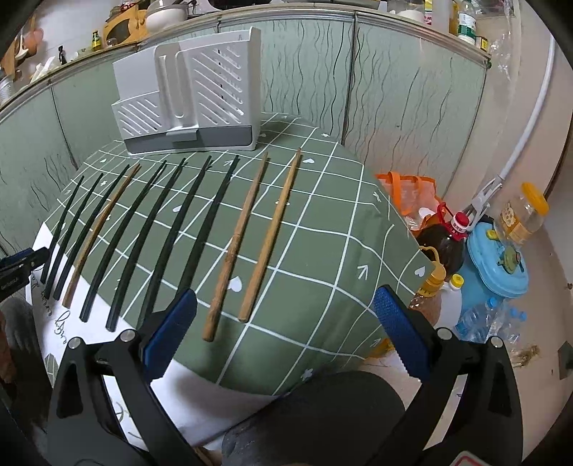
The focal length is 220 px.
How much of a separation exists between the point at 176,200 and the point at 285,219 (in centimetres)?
12.8

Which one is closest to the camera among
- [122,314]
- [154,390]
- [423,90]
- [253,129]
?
[154,390]

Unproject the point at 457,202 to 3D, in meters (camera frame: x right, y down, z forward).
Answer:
(0.604, -0.092, 0.590)

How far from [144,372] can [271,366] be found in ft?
0.33

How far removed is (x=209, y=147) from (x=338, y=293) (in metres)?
0.28

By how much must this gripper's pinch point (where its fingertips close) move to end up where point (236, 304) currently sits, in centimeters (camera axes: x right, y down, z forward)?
(-3.6, 1.9, 2.3)

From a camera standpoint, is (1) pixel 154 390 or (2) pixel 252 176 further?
(2) pixel 252 176

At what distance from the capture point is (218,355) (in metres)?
0.12

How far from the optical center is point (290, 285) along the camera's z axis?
16.4cm

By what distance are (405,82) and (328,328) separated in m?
0.69

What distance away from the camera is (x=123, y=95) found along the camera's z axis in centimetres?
24.2

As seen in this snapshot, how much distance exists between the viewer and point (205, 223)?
0.20 metres

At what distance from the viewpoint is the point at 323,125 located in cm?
68.3

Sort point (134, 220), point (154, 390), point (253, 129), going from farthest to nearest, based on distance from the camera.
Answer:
1. point (253, 129)
2. point (134, 220)
3. point (154, 390)

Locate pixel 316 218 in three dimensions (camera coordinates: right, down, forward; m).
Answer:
(0.031, -0.011, 0.211)

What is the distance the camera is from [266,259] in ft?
0.59

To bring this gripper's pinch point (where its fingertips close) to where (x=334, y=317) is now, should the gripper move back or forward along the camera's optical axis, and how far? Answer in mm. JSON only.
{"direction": "forward", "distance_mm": 28}

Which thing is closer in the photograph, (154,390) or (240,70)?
(154,390)

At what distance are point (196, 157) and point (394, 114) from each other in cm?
59.8

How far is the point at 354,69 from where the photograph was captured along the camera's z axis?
0.50 m

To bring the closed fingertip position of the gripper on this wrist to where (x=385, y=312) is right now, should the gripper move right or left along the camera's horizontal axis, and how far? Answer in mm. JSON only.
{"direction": "right", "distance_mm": 51}

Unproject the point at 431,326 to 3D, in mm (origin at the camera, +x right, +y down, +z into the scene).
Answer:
(61, 40, 70)

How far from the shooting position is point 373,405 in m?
0.11

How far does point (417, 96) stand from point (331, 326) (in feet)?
2.26

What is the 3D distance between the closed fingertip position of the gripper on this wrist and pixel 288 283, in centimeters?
3.7

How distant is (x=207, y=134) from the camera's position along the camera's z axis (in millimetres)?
289

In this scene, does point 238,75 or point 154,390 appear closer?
point 154,390
